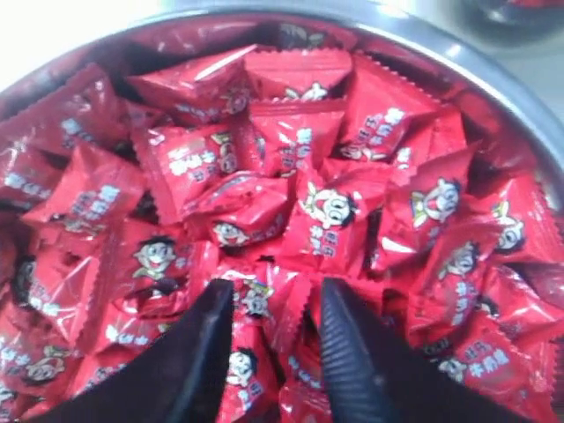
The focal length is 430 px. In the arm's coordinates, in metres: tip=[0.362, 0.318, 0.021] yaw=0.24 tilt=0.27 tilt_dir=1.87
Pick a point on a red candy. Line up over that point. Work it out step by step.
Red candy: at (293, 74)
Where the gripper would land: (278, 303)
Gap right in the image ≈ 0.003 m
Gap up in the image ≈ 0.065 m
Image right, in the arm's axes = (cos(yaw), sin(yaw)) = (cos(0.24), sin(0.24)) = (0.971, 0.238)
Image up, in the arm's axes = (-sin(yaw), cos(yaw)) = (-0.238, 0.971)
Move = gap right × image right + gap up × image up = 0.003 × (0.971, 0.238) + 0.065 × (-0.238, 0.971) = (-0.013, 0.064) m
New position = tip + move = (0.362, 0.318) + (-0.013, 0.064) = (0.349, 0.382) m
Length of the move = √((-0.013)² + 0.064²) = 0.065 m
Already lined up (within 0.02 m)? 0.065 ≥ 0.02, so no
